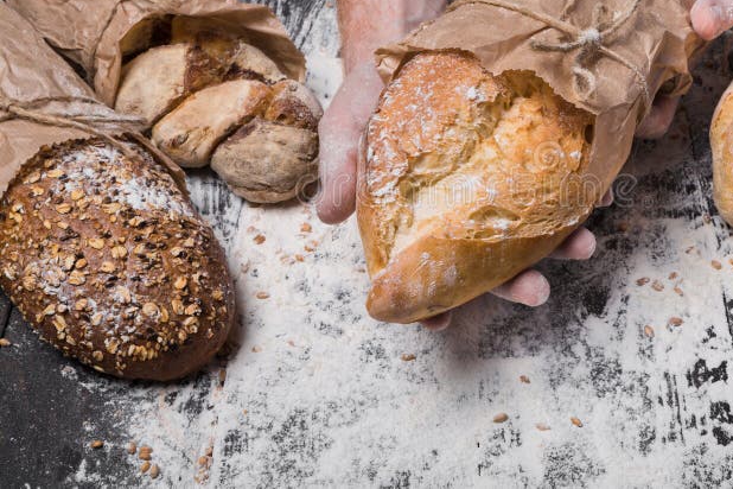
Report the depth value at the paper-wrapped bread near (514, 119).
=> Its depth is about 86.4 cm.
How far are the paper-wrapped bread near (514, 119) and the crumpled paper wrapping near (575, 2) from each other?
=> Close to 8.3 cm.
